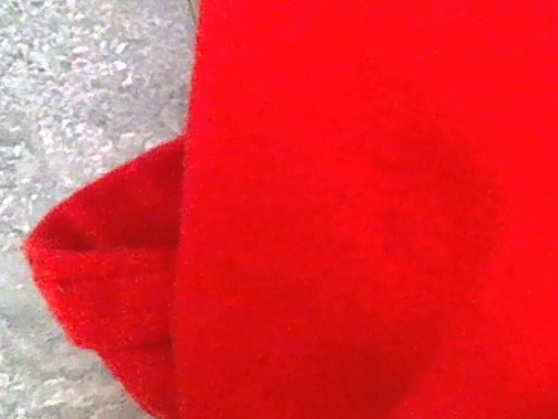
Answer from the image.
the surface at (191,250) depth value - 84 millimetres.
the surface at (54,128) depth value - 97 millimetres.
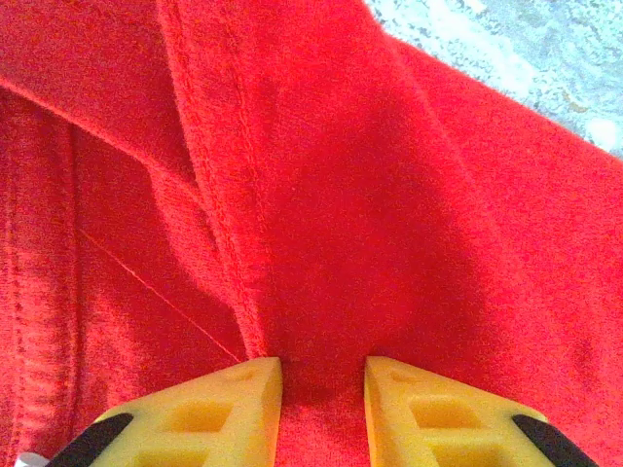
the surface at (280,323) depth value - 86 millimetres.
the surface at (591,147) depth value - 94 millimetres.
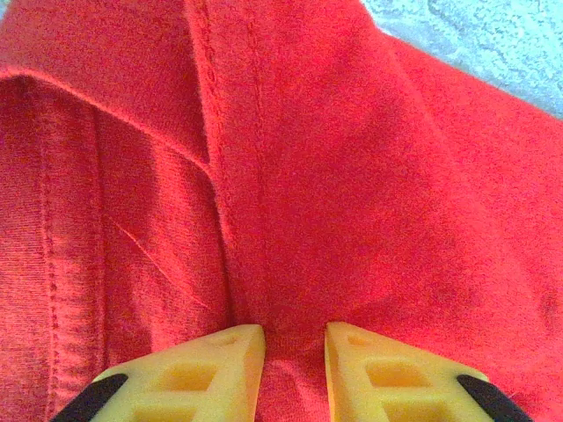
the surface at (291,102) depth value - 82 millimetres.
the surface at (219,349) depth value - 73 millimetres.
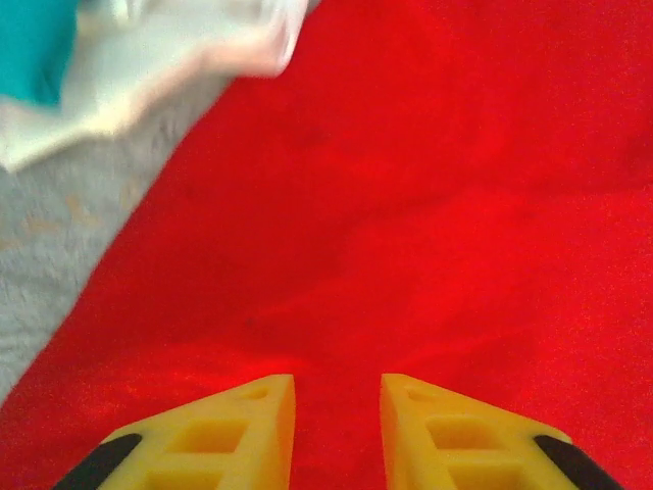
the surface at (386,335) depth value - 136 millimetres.
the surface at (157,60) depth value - 109 millimetres.
